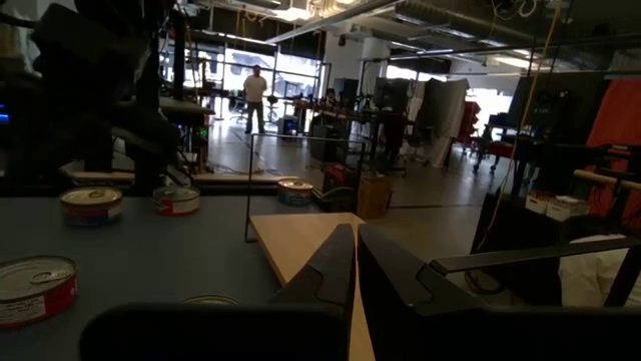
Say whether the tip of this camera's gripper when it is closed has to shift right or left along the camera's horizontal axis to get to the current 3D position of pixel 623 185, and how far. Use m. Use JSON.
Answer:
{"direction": "right", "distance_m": 1.717}

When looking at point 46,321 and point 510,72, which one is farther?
point 510,72

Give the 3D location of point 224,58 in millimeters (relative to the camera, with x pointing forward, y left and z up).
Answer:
(4013, 1201, 1518)

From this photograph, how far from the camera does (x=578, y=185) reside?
2063 mm

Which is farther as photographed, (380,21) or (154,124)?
(380,21)

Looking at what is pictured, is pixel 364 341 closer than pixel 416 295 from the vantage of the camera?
No

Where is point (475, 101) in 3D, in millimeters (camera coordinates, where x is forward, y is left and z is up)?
(3956, -1851, 975)

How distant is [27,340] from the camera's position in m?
0.292

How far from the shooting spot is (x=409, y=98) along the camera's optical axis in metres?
3.851

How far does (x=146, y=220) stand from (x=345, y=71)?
13.038 feet

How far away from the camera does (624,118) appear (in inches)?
84.19

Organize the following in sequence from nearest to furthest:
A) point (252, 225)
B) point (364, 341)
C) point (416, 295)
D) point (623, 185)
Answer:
point (416, 295) → point (364, 341) → point (252, 225) → point (623, 185)

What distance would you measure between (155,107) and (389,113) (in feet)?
10.765

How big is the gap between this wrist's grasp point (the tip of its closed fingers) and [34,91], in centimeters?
29.7

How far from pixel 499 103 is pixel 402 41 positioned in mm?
1453

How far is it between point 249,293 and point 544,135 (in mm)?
2713

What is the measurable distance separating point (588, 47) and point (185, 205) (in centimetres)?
464.0

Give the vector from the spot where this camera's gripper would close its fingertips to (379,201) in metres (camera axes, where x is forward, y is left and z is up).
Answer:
(2.744, -0.480, -0.144)

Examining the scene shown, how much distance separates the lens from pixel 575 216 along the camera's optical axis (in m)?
1.835

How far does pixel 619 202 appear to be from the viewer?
1.887 metres

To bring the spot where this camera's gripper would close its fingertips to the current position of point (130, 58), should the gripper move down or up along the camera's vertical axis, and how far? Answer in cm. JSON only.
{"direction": "up", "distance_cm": 12.8}

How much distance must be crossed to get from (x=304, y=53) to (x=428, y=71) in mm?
1633

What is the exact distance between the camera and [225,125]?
12.866 ft

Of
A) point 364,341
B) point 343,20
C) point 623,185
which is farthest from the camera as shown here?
point 343,20

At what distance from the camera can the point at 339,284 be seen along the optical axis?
0.065m

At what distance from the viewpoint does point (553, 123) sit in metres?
2.394

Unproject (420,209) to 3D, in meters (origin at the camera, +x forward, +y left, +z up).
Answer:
(3.096, -0.922, -0.253)
